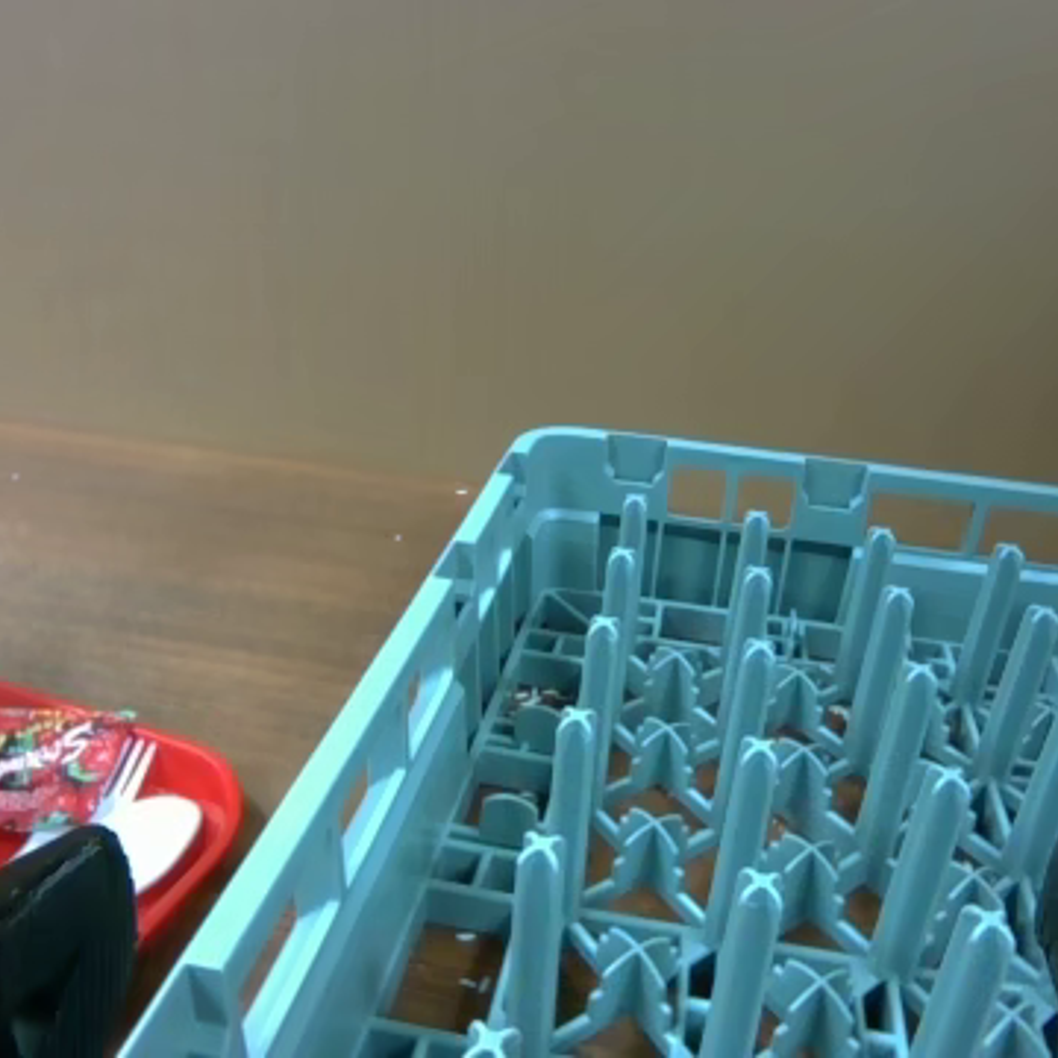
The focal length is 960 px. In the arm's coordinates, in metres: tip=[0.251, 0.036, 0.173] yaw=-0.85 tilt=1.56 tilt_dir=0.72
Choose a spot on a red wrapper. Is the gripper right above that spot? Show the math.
Red wrapper: at (4, 768)
Spot straight below the gripper: below the image
Error right in the image ~ -0.204 m
Error up in the image ~ 0.204 m
Image right, in the arm's axes = (cos(yaw), sin(yaw)) = (cos(-0.85), sin(-0.85)) = (0.660, -0.751)
Image up, in the arm's axes = (-sin(yaw), cos(yaw)) = (0.751, 0.660)
Move = error right * image right + error up * image up = -0.204 * (0.660, -0.751) + 0.204 * (0.751, 0.660) = (0.019, 0.288) m
Goal = tip + move = (0.251, 0.036) + (0.019, 0.288) = (0.270, 0.324) m
Distance to move = sqrt(0.019**2 + 0.288**2) = 0.289 m
Lined up (within 0.02 m)? 0.289 >= 0.02, so no
